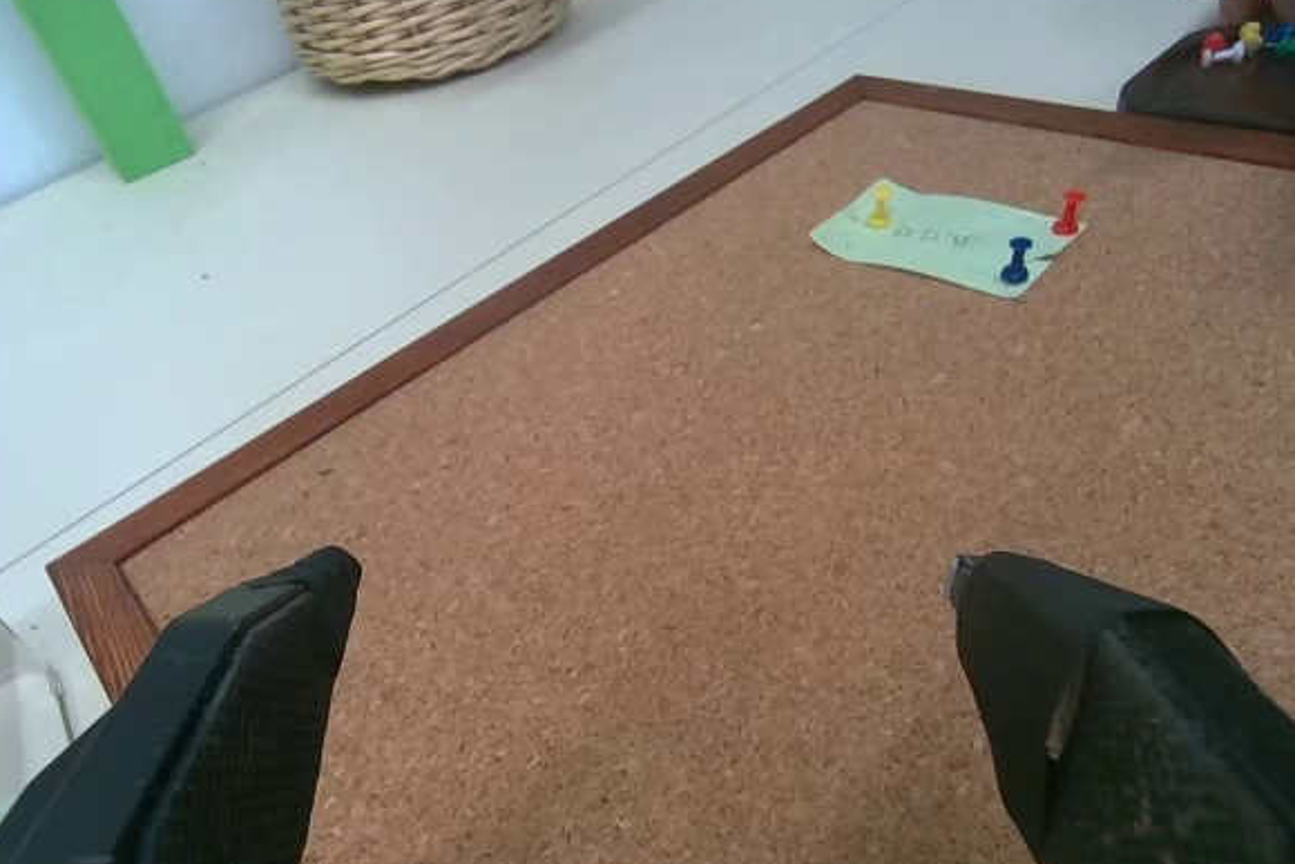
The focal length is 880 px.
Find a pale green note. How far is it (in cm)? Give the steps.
Position in the image: (954, 237)
Edge pixels: (841, 212), (1050, 262)
Size in pixels = sqrt((1050 - 841)^2 + (262 - 212)^2) = 215 px
True size: about 7.5 cm
Depth = focal length * true size / size in pixels = 880 * 7.5 / 215 = 30.7 cm
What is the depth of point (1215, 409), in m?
0.214
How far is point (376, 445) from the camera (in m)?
0.280
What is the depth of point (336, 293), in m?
0.387
